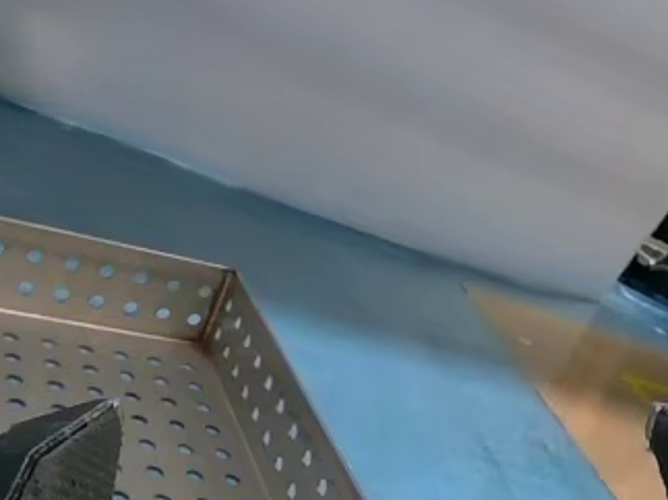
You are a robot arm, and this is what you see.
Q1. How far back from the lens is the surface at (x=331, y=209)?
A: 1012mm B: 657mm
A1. B

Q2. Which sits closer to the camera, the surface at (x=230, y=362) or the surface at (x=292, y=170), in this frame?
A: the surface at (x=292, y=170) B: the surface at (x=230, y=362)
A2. B

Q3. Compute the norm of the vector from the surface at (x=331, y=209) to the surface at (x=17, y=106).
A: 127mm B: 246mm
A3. B

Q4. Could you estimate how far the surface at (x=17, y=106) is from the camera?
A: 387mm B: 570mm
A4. B

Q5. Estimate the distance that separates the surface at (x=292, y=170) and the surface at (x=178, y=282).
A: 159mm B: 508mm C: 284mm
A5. C

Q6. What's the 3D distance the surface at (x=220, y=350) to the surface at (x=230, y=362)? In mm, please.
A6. 12mm

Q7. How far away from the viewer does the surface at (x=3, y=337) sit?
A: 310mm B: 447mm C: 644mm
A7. A

